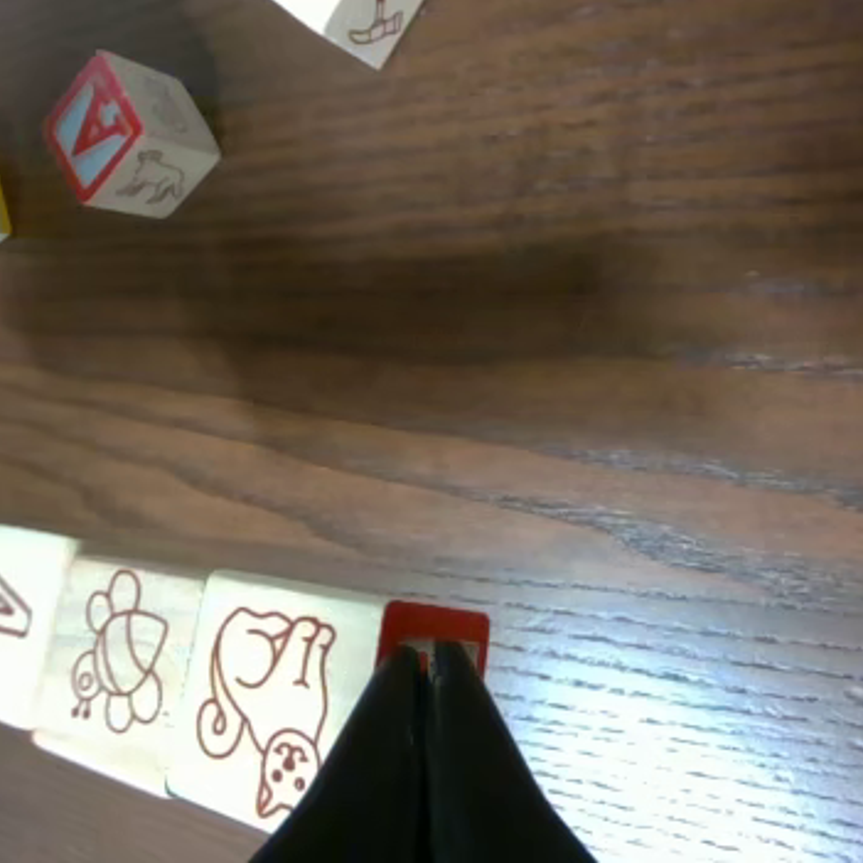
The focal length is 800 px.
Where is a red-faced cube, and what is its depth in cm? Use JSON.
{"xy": [129, 136], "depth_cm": 20.5}
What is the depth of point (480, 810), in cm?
6.1
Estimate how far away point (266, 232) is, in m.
0.223
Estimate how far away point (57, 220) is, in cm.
26.3
